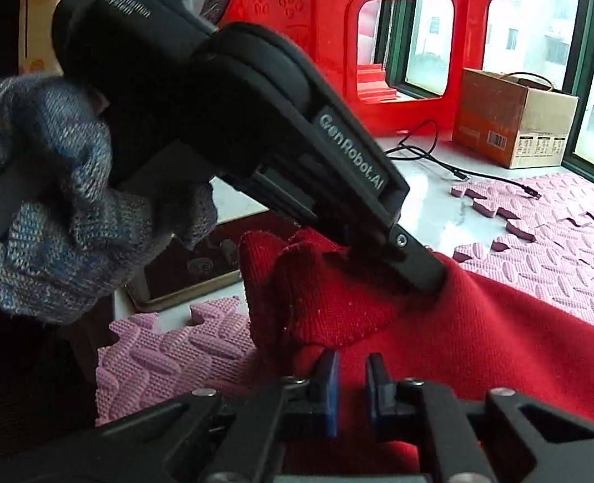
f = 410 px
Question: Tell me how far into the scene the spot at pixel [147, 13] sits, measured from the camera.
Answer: The camera is 11.2 cm from the spot at pixel [147, 13].

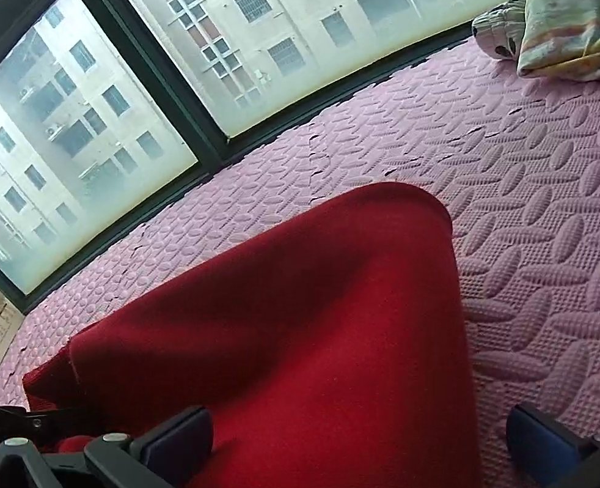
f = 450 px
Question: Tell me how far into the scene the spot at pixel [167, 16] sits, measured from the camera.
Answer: The camera is 59.8 cm from the spot at pixel [167, 16].

